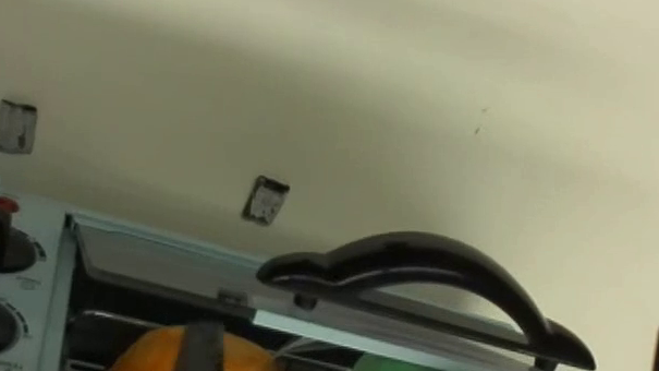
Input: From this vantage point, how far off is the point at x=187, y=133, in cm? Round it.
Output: 41
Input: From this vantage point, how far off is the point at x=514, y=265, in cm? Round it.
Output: 49
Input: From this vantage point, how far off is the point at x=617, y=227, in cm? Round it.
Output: 50
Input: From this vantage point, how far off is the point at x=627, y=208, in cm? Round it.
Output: 49
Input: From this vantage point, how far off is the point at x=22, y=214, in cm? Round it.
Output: 36
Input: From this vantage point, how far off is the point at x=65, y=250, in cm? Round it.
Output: 35
